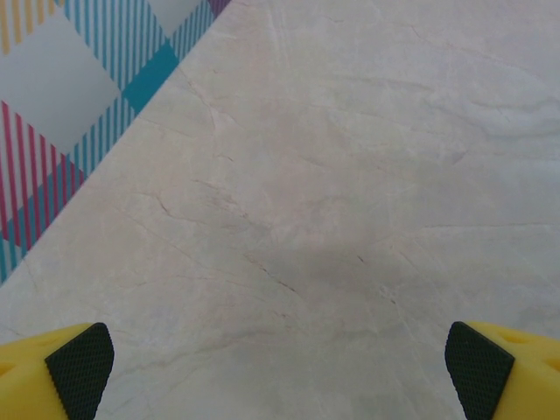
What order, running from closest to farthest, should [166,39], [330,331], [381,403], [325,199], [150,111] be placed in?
[381,403], [330,331], [325,199], [150,111], [166,39]

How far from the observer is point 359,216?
0.20 m

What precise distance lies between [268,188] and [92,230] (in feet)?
0.43

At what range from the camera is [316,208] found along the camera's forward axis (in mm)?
213

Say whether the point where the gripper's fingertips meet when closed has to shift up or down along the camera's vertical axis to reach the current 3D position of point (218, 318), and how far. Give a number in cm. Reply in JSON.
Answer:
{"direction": "down", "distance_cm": 2.5}

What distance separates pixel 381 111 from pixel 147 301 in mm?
199

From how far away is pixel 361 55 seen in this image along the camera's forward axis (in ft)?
0.90

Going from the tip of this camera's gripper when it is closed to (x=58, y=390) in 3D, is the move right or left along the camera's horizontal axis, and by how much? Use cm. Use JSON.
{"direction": "left", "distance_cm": 4.7}

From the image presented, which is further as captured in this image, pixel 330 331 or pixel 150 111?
pixel 150 111

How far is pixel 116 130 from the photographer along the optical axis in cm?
35.5

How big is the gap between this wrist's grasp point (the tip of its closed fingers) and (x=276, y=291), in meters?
0.10

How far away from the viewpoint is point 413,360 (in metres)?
0.16

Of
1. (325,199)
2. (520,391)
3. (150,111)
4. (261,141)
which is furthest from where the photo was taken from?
(150,111)

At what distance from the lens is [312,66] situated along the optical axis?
28.3cm

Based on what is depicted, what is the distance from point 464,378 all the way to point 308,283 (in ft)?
0.36

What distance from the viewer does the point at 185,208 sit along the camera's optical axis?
238 mm

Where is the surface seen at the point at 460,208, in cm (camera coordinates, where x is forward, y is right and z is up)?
(19.1, 10.4, 0.1)

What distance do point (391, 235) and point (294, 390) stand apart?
0.10 meters

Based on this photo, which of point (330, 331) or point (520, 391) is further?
point (330, 331)

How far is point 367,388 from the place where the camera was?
15.8cm

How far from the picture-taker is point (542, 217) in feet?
0.58

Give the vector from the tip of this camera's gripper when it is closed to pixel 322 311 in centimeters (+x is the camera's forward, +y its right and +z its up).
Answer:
(8.8, 2.4, -1.7)

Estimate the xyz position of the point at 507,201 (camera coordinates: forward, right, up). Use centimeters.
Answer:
(18.7, 12.7, 0.5)

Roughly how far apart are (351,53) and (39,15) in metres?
0.25

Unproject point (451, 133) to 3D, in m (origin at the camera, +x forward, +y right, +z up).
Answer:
(0.217, 0.112, 0.050)

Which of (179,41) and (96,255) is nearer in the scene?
(96,255)

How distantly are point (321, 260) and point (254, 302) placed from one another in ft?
0.15
